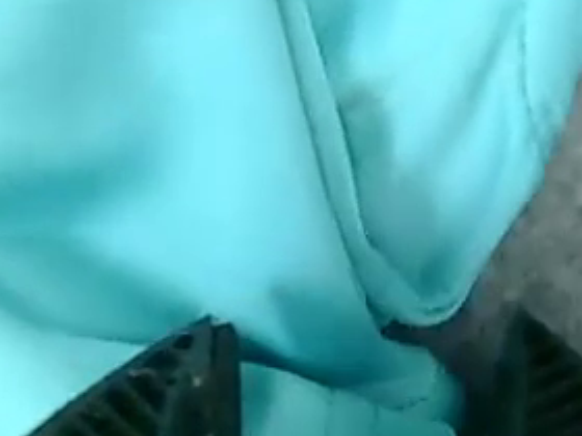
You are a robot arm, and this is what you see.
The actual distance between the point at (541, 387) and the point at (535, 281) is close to 2.2 inches.
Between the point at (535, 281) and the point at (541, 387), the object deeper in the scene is the point at (535, 281).
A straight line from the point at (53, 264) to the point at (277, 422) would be 1.6 inches long.
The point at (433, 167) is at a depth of 5.2 inches.
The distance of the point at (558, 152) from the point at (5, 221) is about 3.4 inches.
